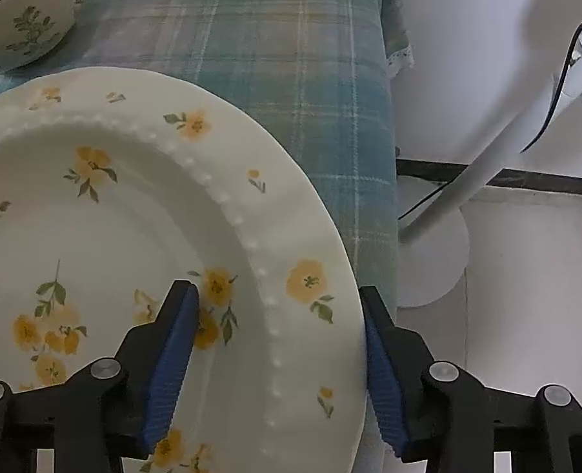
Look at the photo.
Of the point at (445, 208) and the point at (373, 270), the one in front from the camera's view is the point at (373, 270).
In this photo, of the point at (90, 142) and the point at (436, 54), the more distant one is the point at (436, 54).
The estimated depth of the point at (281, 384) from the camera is 10 centimeters.
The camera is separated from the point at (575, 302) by 88 centimeters.
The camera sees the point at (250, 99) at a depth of 17 centimeters.
